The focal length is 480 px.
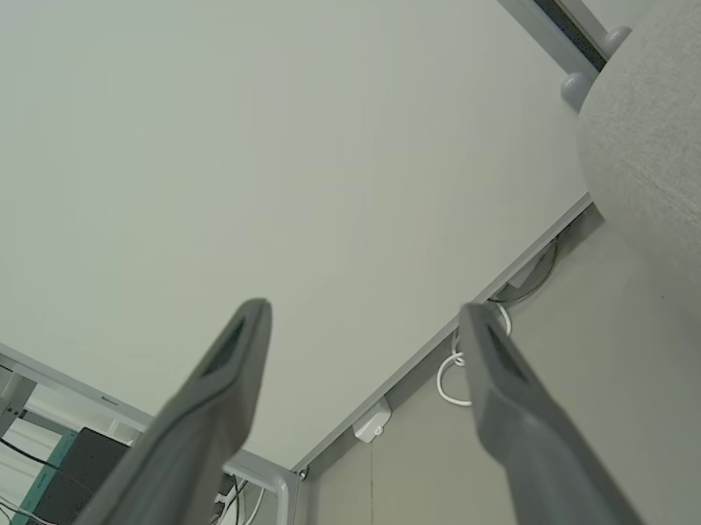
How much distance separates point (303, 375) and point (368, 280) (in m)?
0.25

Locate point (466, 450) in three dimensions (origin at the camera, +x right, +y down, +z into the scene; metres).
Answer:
(0.189, 0.308, 0.751)

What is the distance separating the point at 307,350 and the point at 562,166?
21.37 inches

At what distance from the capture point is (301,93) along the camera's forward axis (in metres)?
0.68

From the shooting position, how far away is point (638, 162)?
11.98 inches

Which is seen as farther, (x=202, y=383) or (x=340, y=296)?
(x=340, y=296)

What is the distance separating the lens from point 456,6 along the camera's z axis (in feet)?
2.04

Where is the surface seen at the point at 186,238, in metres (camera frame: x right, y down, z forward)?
(-0.265, -0.038, 0.780)

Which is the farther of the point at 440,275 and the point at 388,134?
the point at 440,275

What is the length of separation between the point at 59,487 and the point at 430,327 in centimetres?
165.1

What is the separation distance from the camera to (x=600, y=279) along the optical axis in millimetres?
726

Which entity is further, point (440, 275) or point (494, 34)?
point (440, 275)

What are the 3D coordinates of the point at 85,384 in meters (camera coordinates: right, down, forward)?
(-0.521, 0.239, 0.931)

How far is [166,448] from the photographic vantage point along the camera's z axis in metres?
0.07

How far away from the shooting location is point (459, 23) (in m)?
0.63

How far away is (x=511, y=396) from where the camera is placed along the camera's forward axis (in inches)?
3.04

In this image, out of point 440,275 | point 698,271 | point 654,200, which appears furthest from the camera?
point 440,275

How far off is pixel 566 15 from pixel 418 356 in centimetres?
60.3

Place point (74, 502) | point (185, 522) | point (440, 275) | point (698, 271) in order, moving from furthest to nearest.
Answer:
point (74, 502)
point (440, 275)
point (698, 271)
point (185, 522)

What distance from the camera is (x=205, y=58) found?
653 mm

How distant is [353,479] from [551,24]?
888 mm

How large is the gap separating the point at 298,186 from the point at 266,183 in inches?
1.91

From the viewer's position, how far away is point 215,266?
806 millimetres
